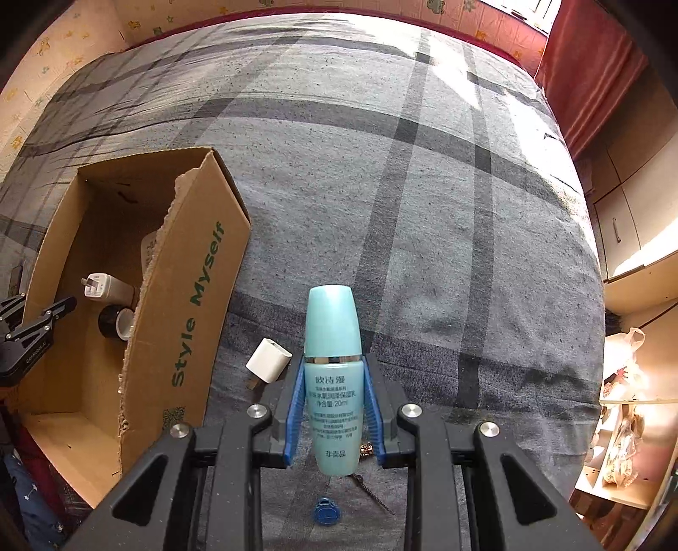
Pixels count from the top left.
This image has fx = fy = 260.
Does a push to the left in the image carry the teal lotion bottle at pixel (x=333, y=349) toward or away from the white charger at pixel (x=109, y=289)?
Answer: Toward
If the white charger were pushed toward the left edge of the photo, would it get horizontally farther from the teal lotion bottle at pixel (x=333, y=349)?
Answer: Yes
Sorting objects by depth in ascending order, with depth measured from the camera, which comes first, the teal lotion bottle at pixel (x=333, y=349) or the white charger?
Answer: The teal lotion bottle
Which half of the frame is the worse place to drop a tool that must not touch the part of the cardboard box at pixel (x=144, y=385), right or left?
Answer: Left
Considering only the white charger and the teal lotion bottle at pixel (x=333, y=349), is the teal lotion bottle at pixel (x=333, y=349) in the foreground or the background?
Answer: The foreground
